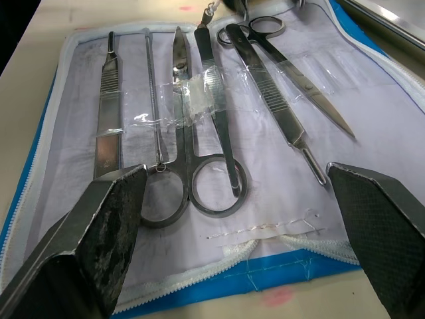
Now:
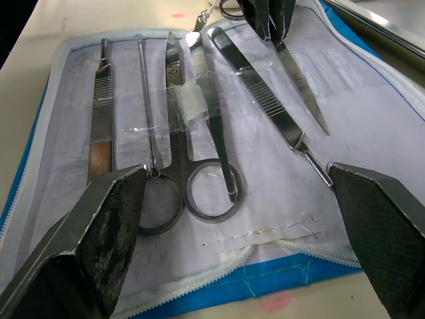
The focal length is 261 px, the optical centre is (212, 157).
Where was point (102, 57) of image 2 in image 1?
[109, 50]
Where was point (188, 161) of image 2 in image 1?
[193, 156]
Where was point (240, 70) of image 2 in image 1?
[247, 67]
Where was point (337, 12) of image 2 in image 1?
[345, 9]
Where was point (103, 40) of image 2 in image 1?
[110, 33]
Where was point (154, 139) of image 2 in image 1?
[160, 133]
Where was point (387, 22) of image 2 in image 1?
[397, 18]
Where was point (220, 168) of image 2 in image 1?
[225, 163]
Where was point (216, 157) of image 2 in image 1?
[221, 152]
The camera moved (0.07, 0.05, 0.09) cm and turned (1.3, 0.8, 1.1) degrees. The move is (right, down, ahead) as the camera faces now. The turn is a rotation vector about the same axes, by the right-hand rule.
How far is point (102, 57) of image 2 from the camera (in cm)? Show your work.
In image 1: (109, 50)
Lens distortion: small
Corrected for the turn = (109, 50) rotated by (-1.3, -0.8, -1.1) degrees = (104, 58)
Parallax in x = 104 − 102 = 2 px, too small to triangulate
Depth ≈ 15.2 cm
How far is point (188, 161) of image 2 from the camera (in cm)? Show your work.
In image 1: (193, 156)
Lens distortion: small
Corrected for the turn = (193, 156) rotated by (-1.3, -0.8, -1.1) degrees = (189, 162)
Parallax in x = 189 − 188 = 1 px, too small to triangulate
Depth ≈ 10.8 cm
